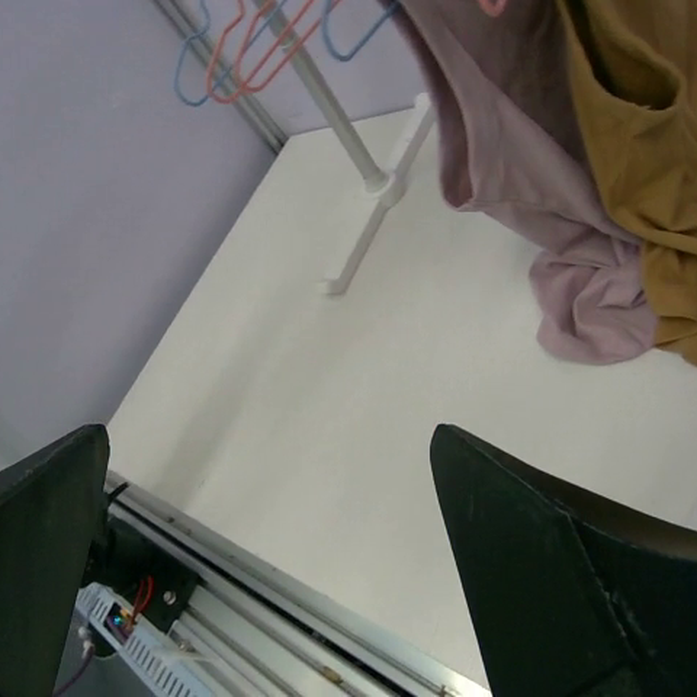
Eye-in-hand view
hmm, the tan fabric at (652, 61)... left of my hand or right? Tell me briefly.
Right!
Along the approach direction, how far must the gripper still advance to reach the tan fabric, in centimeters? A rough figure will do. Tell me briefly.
That'd be 28 centimetres.
